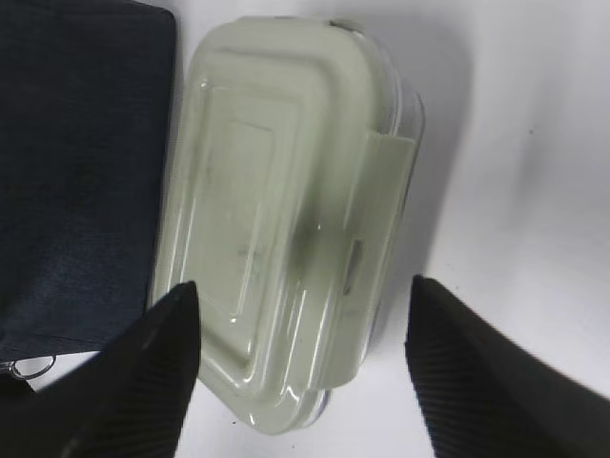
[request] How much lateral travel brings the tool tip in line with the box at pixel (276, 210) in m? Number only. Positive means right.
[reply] -0.008
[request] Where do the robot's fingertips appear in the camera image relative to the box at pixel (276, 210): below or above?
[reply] below
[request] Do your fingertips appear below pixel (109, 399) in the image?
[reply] no
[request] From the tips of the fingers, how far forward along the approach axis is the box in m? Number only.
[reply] 0.050
